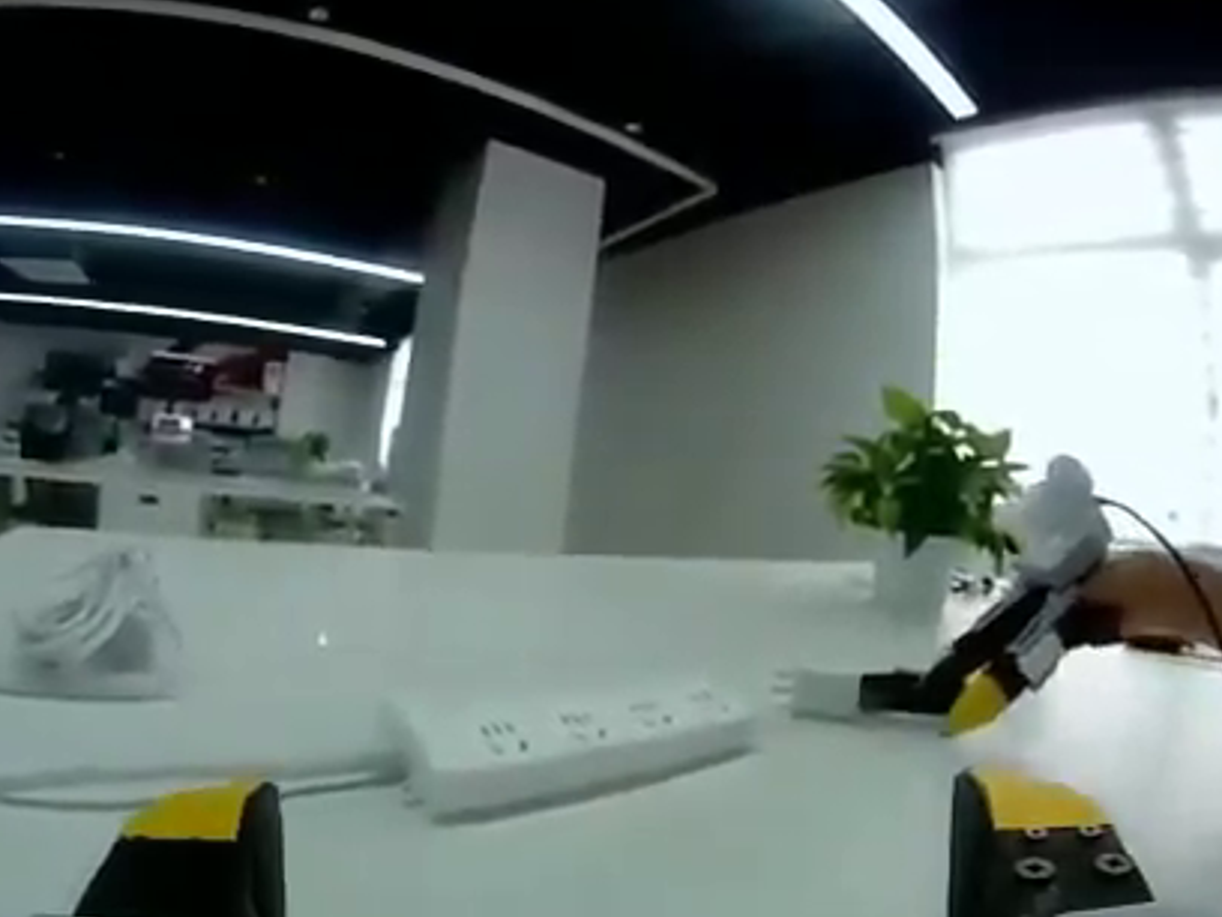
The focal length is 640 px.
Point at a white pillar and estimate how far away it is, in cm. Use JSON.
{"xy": [483, 457], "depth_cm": 291.7}
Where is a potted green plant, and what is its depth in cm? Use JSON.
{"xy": [926, 480], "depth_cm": 91.5}
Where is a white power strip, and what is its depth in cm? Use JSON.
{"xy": [501, 756], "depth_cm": 26.9}
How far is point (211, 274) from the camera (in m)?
4.155
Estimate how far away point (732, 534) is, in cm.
311.7
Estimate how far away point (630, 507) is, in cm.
372.9
